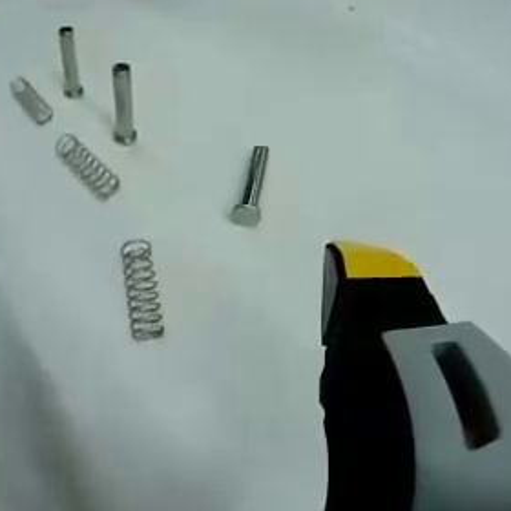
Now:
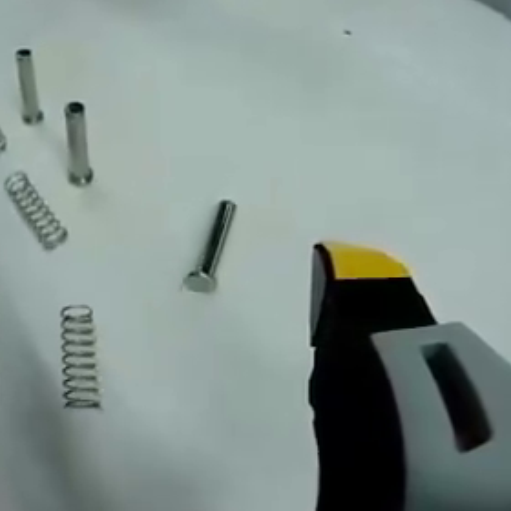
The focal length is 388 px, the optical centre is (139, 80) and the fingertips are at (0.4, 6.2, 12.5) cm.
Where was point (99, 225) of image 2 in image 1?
[147, 175]
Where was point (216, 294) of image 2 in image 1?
[260, 227]
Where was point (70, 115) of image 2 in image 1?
[117, 75]
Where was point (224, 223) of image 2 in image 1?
[260, 164]
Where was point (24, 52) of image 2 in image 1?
[66, 29]
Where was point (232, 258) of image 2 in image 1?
[270, 193]
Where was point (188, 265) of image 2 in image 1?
[232, 200]
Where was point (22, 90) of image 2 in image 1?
[65, 66]
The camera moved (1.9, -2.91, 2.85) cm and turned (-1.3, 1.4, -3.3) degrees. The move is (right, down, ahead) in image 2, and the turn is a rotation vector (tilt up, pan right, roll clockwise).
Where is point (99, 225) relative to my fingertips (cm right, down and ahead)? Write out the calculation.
Match in image 1: (147, 175)
Lens distortion: too large to triangulate
Estimated depth ≈ 21.1 cm
Right of the camera ≈ -2.3 cm
Down from the camera ≈ 8.3 cm
From the fingertips = (right, down, depth) - fingertips = (-2.3, 8.3, 21.1) - (0.4, 6.2, 12.5) = (-2.7, 2.1, 8.6) cm
Between the fingers? no
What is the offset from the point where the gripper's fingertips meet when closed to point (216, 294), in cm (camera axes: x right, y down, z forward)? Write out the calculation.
Match in image 1: (260, 227)
Lens distortion: too large to triangulate
Estimated depth ≈ 17.6 cm
Right of the camera ≈ 4.0 cm
Down from the camera ≈ 11.1 cm
From the fingertips = (right, down, depth) - fingertips = (4.0, 11.1, 17.6) - (0.4, 6.2, 12.5) = (3.6, 4.9, 5.1) cm
Between the fingers? no
